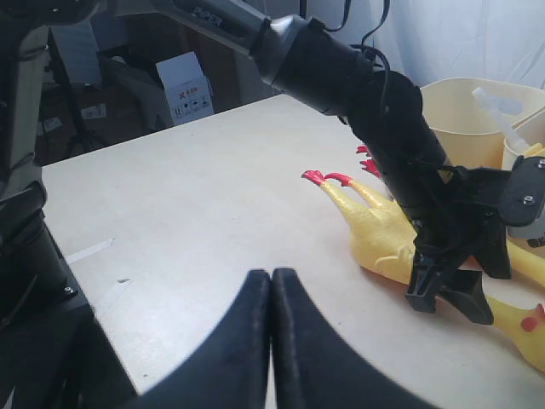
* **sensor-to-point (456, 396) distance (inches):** 15.2
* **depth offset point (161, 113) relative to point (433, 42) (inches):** 34.7
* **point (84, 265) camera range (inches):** 23.5
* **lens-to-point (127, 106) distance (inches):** 79.4
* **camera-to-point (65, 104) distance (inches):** 72.5
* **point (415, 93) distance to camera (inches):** 13.4
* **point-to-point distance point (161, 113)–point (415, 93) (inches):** 65.4
